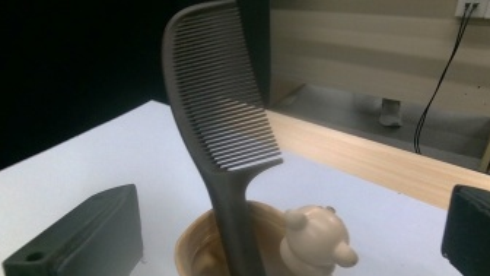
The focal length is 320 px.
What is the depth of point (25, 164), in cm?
39.2
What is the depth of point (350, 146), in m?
0.392
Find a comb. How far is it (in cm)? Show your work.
Location: (213, 94)
Edge pixels: (199, 167), (276, 145)
Size in the image = √((276 - 199)² + (167 - 145)²) = 80 px
Physical size ≈ 4.5 cm
Depth = focal length · physical size / size in the image = 320 · 4.5 / 80 = 18.0 cm
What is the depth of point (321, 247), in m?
0.130
